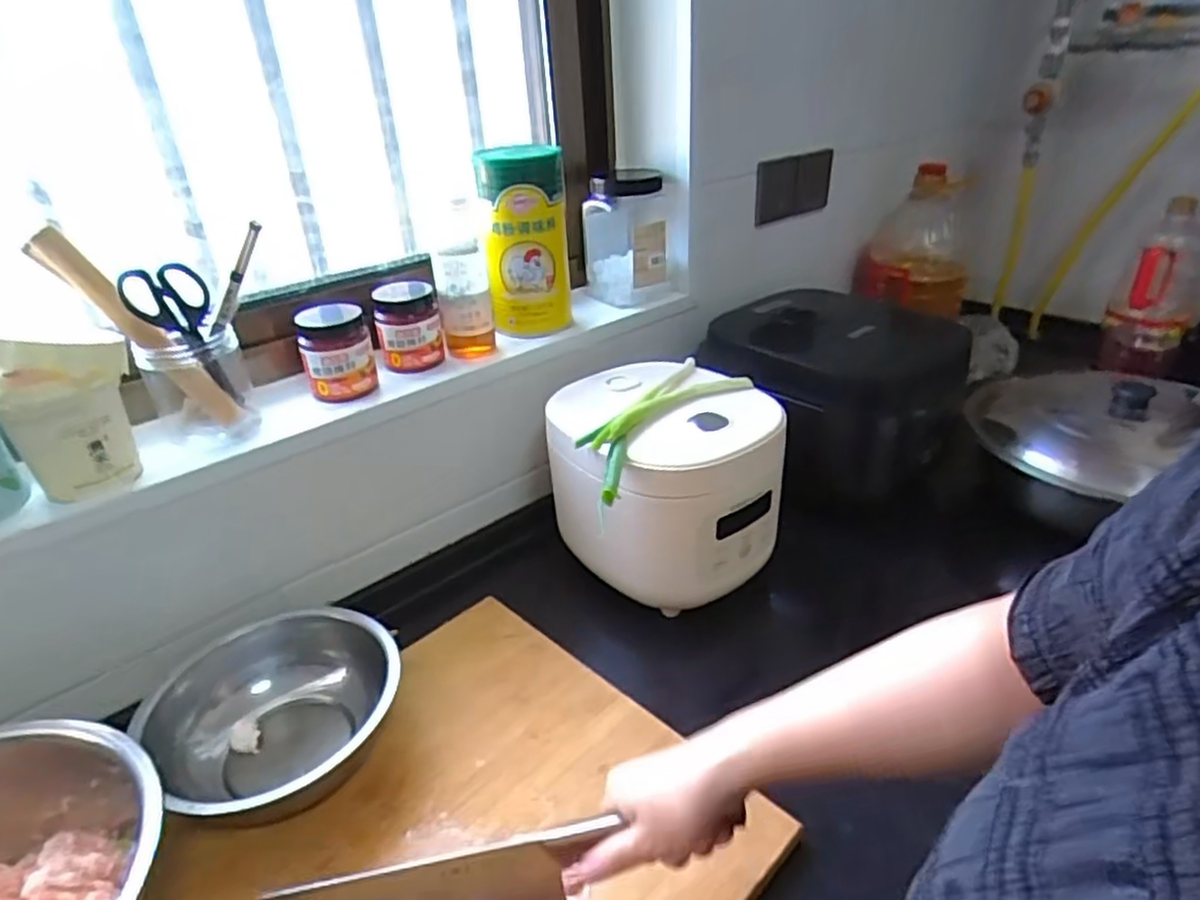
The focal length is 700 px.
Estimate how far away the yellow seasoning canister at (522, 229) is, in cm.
82.4
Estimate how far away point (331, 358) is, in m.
0.695
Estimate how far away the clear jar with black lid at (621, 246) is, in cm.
93.3
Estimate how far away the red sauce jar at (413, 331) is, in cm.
77.9
